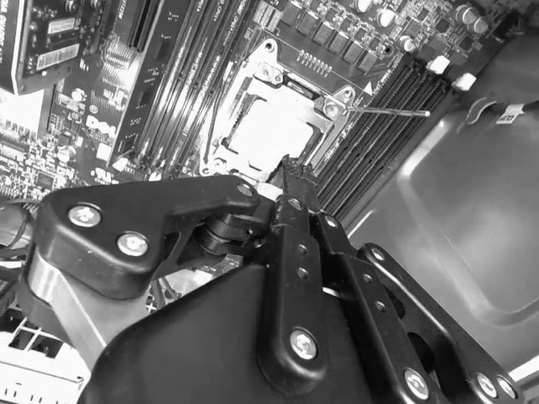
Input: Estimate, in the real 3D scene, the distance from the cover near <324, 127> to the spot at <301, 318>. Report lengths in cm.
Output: approx. 16.4 centimetres
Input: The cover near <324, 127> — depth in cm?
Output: approx. 21.3 centimetres
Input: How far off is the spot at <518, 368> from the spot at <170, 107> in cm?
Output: approx. 21.3 centimetres
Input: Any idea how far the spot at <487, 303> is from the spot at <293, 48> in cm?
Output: approx. 16.3 centimetres
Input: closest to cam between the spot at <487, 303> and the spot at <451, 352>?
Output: the spot at <451, 352>
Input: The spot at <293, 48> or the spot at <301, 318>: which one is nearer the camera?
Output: the spot at <301, 318>
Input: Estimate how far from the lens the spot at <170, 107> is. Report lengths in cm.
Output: approx. 21.1 centimetres
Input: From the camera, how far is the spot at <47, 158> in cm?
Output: approx. 23.5 centimetres
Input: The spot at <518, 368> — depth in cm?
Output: approx. 11.4 centimetres
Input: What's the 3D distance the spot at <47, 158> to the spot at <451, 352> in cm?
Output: approx. 26.3 centimetres
